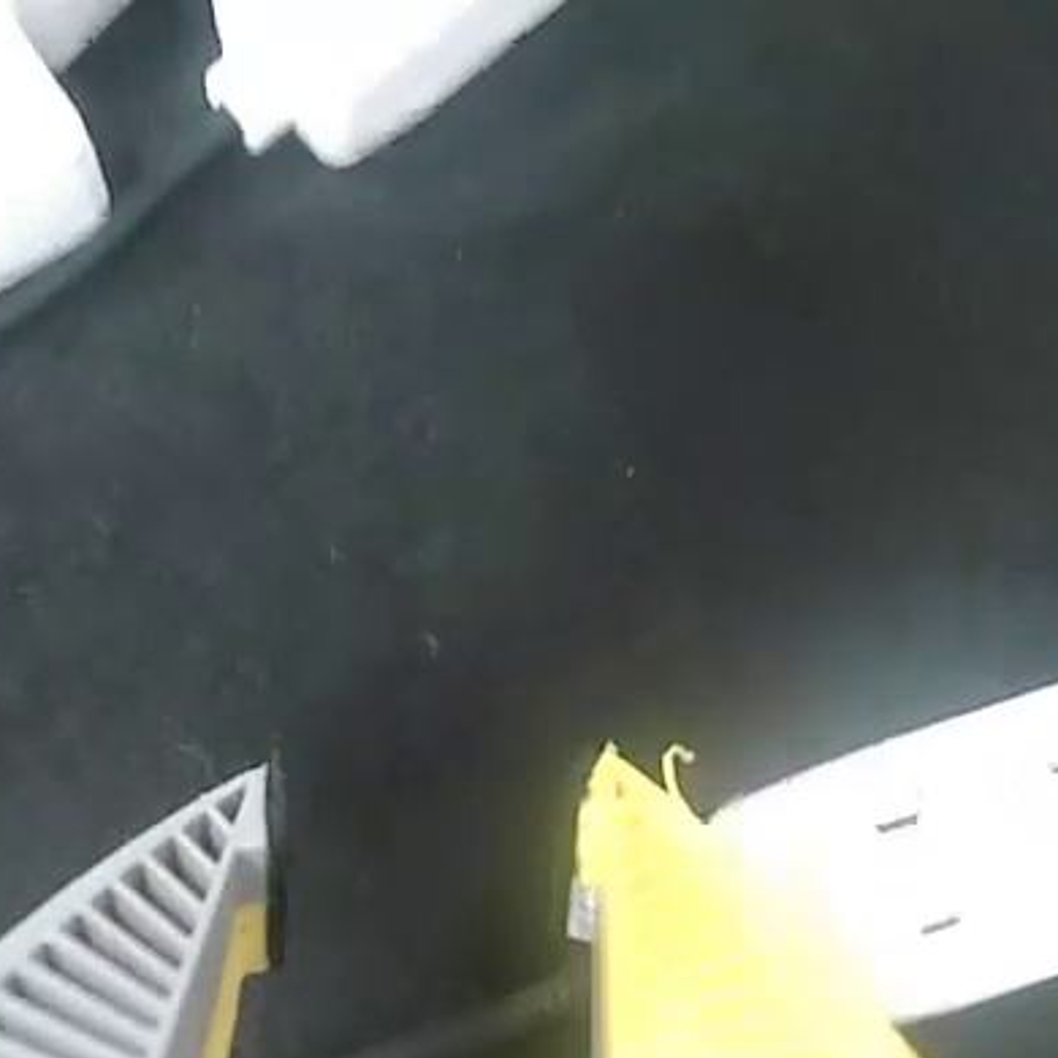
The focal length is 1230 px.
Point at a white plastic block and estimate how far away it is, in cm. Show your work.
Position in the image: (996, 853)
Opposite edges: (915, 734), (1008, 989)
Apparent size = sqrt((1008 - 915)^2 + (989 - 734)^2) = 271 px
Actual size ≈ 3.2 cm
Distance from the camera = focal length * actual size / apparent size = 1230 * 3.2 / 271 = 14.5 cm
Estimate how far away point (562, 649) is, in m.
0.165
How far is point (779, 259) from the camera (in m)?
0.182
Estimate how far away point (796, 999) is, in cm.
9.2
